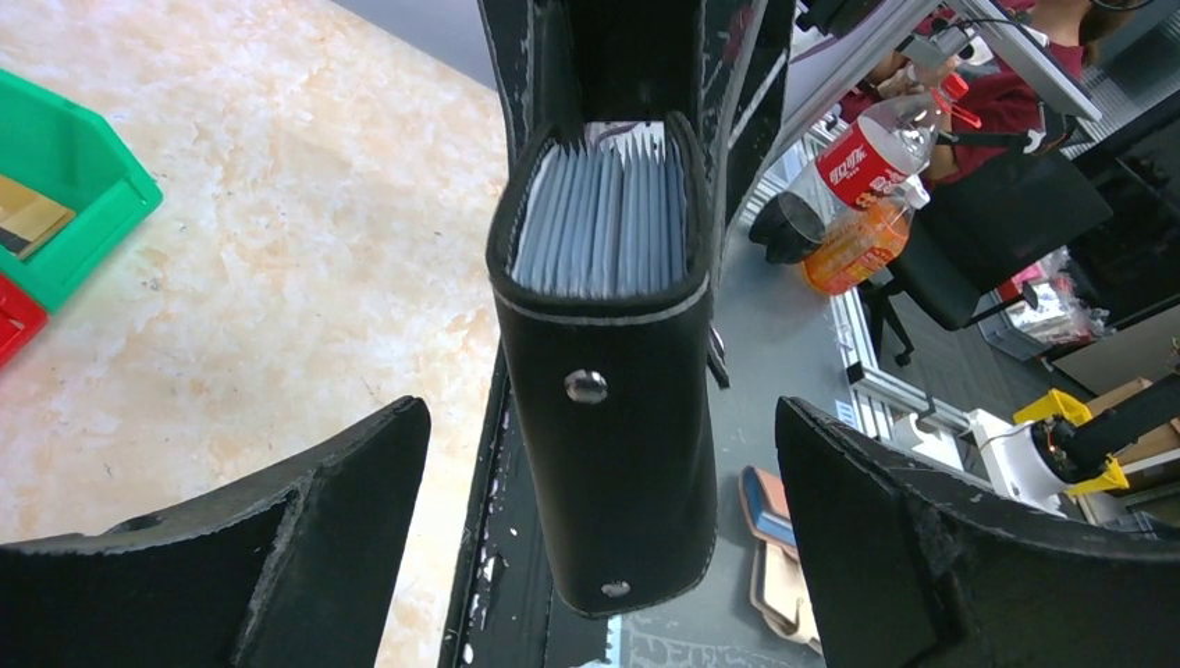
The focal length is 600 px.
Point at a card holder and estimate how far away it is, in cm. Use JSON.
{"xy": [600, 240], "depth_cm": 9.2}
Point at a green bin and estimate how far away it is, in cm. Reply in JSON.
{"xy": [67, 159], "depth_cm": 41.0}
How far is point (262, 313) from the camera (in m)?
0.467
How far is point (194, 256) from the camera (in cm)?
46.1
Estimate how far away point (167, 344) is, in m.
0.419
